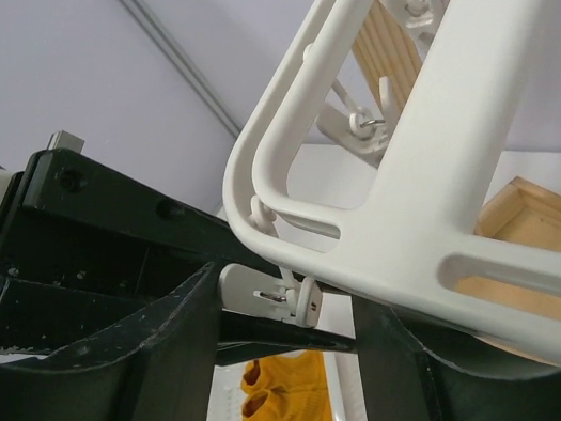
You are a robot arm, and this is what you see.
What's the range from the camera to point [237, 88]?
I'd say 90.8 centimeters.
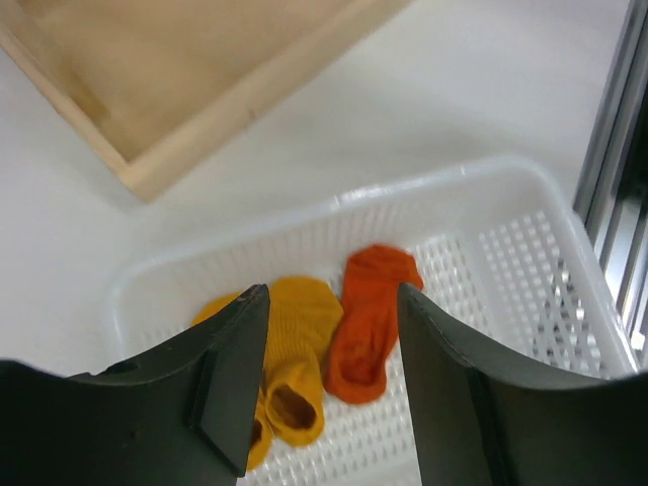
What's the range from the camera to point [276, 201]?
I'd say 38.3 centimeters.
